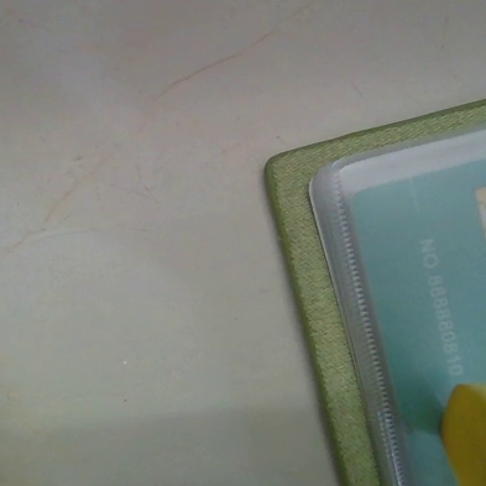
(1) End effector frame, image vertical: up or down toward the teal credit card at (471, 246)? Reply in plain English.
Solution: In my own camera frame, to point at the teal credit card at (471, 246) I have to go up.
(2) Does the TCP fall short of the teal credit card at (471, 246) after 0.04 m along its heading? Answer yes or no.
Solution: no
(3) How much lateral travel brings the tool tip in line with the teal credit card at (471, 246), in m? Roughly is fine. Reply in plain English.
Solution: For the fingers to line up with the teal credit card at (471, 246), the hand should shift 0.05 m right.
